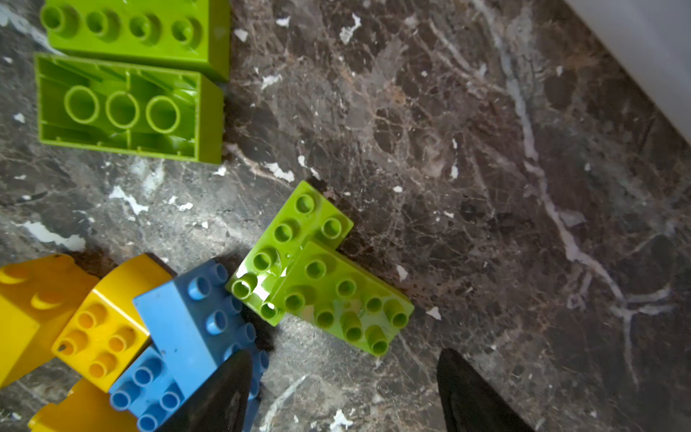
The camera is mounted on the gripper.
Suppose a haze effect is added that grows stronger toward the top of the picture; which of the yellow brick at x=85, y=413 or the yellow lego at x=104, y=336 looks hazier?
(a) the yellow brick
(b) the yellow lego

b

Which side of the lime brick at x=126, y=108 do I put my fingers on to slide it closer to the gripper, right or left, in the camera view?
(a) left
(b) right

a

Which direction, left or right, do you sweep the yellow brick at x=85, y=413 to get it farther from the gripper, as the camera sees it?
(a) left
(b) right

a

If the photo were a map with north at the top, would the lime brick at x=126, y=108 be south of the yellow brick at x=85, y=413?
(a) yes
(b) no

b

